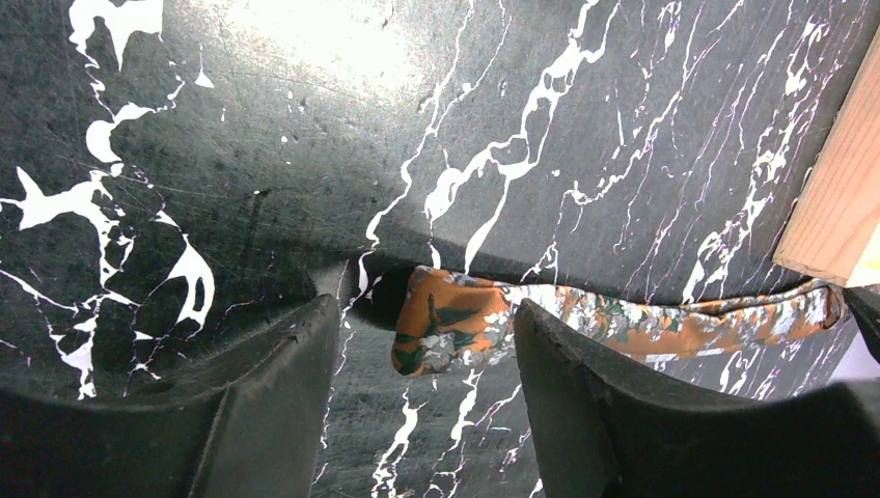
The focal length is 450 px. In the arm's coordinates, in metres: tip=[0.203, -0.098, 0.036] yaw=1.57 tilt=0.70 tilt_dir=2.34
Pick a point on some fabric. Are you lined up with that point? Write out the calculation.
Fabric: pixel (460, 306)
Going straight down, the gripper lands at: (412, 296)
Offset right in the image ≈ 0.014 m
Offset up in the image ≈ -0.004 m
Image right, in the arm's axes = (cos(yaw), sin(yaw)) = (cos(1.57), sin(1.57)) = (0.001, 1.000)
Image up, in the arm's axes = (-sin(yaw), cos(yaw)) = (-1.000, 0.001)
Move = offset right × image right + offset up × image up = 0.014 × (0.001, 1.000) + (-0.004) × (-1.000, 0.001) = (0.004, 0.014) m
New position = tip + move = (0.203, -0.098) + (0.004, 0.014) = (0.207, -0.084) m
Length of the move = √(0.004² + 0.014²) = 0.015 m
Lined up (within 0.02 m)? 0.015 < 0.02, so yes
